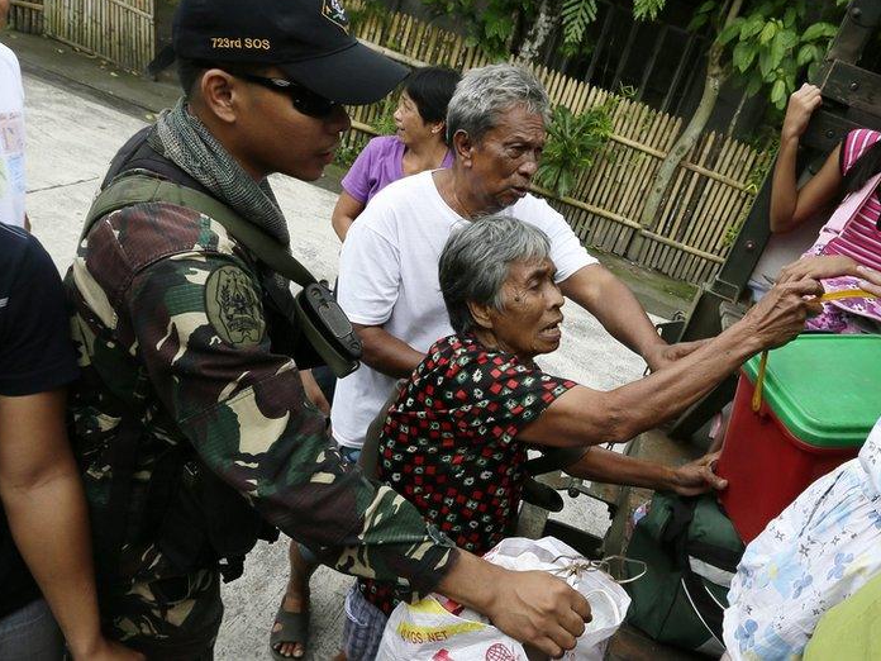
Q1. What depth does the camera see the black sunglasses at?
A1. It's 102.8 centimeters away.

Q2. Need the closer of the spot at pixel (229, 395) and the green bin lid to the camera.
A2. That's the spot at pixel (229, 395).

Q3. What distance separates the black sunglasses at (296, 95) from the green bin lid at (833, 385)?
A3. Roughly 85.6 centimeters.

